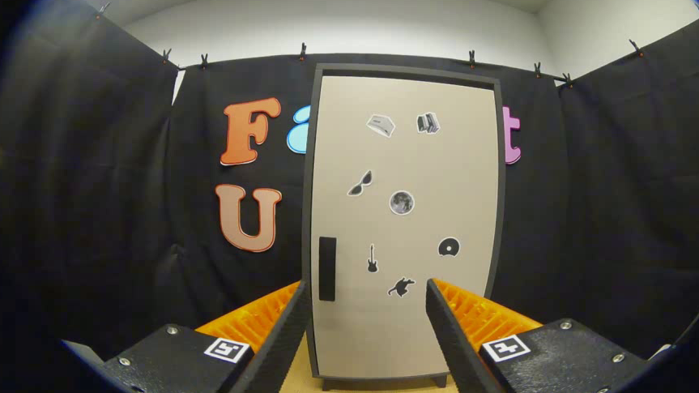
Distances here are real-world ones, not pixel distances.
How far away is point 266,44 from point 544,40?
202.7 cm

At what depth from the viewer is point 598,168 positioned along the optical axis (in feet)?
2.559

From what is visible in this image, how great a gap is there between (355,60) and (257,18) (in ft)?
3.431

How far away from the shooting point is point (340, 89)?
45.2 centimetres

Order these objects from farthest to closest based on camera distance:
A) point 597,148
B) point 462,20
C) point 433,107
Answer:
1. point 462,20
2. point 597,148
3. point 433,107

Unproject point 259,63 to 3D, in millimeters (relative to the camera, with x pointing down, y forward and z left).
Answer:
(-685, 1029, 431)

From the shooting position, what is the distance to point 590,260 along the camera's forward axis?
2.624 ft

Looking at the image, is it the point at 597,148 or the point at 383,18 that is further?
the point at 383,18

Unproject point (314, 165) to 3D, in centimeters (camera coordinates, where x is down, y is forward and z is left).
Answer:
(-6.1, 45.7, 6.1)

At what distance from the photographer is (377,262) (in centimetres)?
45.9

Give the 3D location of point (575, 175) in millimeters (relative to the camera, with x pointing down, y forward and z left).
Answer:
(-83, 905, -1048)

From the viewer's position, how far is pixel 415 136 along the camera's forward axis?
0.448 m

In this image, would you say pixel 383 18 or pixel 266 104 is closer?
pixel 266 104

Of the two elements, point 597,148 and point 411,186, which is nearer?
point 411,186

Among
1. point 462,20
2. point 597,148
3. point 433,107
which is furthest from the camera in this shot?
point 462,20

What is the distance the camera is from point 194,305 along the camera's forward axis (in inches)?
38.63

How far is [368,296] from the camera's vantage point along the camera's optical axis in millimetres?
463

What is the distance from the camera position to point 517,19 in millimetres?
1262

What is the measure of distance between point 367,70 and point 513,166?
851 millimetres

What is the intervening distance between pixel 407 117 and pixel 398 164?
0.335ft

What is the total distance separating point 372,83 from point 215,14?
196.5 centimetres

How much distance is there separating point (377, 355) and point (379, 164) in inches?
18.04

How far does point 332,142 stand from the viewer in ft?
1.479
